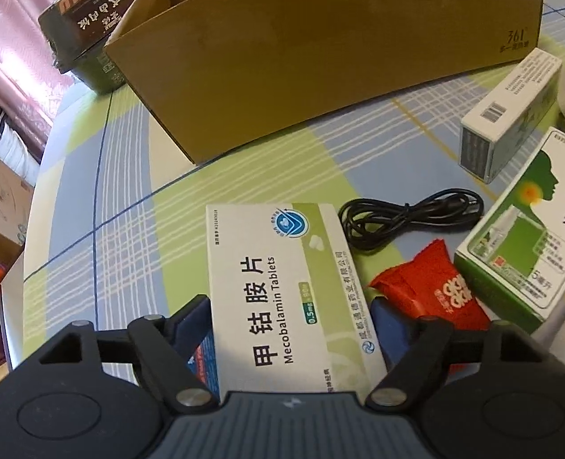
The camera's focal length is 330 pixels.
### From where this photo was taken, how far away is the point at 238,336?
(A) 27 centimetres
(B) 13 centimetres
B

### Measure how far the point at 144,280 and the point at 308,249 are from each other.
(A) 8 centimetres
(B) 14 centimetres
B

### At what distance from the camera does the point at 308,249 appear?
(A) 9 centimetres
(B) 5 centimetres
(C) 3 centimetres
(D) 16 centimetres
D

